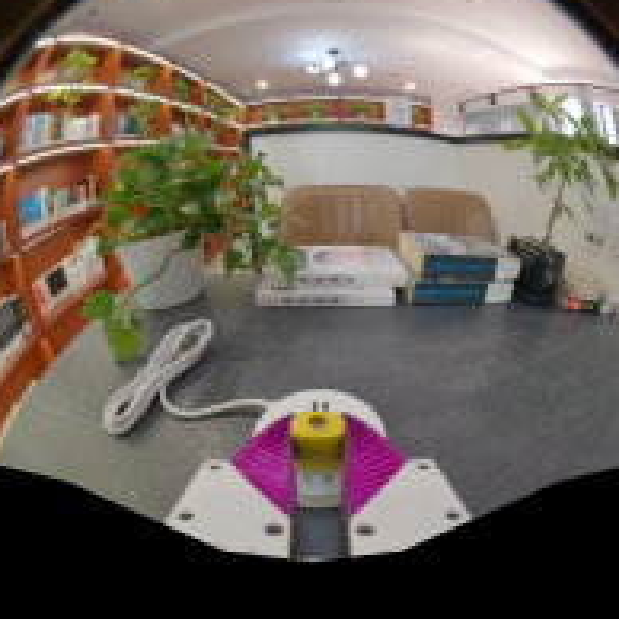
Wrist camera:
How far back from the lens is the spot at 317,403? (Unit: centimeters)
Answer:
The spot at 317,403 sits about 22.1 cm away.
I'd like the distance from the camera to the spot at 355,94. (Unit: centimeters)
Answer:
The spot at 355,94 sits about 354.9 cm away.
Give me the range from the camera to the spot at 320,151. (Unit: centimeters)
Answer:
Approximately 128.1 cm.
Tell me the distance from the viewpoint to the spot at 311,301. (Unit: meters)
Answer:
It's about 0.422 m away.
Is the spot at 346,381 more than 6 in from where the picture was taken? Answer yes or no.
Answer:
yes
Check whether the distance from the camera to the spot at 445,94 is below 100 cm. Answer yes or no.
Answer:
no
